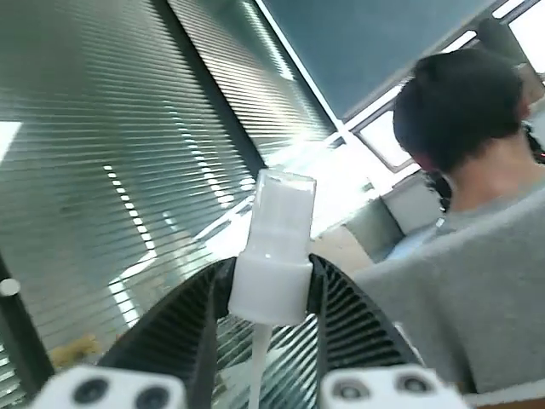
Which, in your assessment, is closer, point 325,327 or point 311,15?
point 325,327

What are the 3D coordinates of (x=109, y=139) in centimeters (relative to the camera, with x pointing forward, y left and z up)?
(95.8, 42.6, 16.2)

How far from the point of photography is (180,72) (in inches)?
49.76

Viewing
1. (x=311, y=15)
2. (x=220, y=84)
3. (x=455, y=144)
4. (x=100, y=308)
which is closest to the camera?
(x=455, y=144)

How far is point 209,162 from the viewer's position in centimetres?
118.0

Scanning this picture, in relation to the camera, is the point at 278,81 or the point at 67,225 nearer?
the point at 67,225

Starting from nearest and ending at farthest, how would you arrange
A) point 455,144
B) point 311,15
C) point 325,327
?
point 325,327 → point 455,144 → point 311,15

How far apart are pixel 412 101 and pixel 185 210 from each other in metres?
0.664

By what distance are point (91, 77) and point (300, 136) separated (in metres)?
0.875

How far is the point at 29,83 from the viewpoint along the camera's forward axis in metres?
0.865

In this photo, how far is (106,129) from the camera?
0.964 m

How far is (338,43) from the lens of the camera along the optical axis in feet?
6.254

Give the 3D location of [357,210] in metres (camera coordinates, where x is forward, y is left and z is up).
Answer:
(1.767, -0.351, -0.028)

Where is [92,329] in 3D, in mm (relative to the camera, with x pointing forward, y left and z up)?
(758, 370, -245)

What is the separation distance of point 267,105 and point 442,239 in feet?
4.050

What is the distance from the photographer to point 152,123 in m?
1.084

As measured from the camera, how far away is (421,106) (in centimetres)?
57.0

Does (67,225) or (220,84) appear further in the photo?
(220,84)

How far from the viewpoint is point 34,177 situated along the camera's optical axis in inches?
30.92

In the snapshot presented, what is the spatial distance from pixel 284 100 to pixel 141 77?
0.712 m

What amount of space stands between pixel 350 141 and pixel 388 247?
1.886 ft

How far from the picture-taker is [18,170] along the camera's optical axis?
2.523 feet

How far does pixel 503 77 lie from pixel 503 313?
321 mm
